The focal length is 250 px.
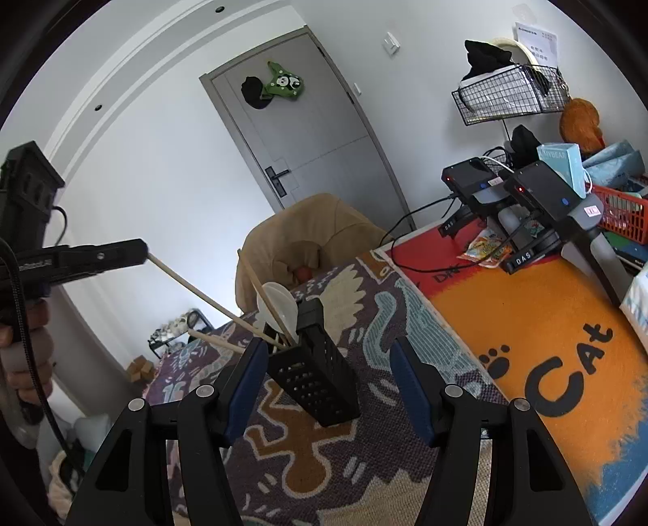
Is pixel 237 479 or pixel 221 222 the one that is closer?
pixel 237 479

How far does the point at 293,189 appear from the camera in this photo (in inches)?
63.68

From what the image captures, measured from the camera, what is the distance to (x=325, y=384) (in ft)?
0.676

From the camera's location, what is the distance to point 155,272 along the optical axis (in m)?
1.735

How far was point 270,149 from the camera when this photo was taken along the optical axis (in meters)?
1.481

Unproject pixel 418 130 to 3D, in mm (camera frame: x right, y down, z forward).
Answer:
(410, -678, 939)

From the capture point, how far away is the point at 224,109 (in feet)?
4.306

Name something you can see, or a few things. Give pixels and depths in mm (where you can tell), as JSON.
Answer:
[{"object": "white spoon", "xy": [276, 306], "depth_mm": 228}, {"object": "wire rack", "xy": [510, 94]}, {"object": "orange cat mat", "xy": [526, 323], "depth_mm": 214}, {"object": "patterned rug", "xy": [364, 323], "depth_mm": 360}, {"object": "black perforated utensil holder", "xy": [320, 372], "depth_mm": 199}, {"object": "red basket", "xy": [620, 215]}]

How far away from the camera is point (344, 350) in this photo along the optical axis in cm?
33.3

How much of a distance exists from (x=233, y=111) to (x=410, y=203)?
4.587 feet

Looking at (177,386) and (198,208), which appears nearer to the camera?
(177,386)

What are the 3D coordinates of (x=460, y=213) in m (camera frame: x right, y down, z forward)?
(0.210, -0.104, 0.348)

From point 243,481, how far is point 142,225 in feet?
6.732

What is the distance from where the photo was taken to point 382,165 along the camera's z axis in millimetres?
1600

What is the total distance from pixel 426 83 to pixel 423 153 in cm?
41.8

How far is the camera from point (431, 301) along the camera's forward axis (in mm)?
336

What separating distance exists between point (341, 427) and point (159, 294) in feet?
7.135

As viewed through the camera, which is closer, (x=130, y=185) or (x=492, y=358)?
(x=492, y=358)
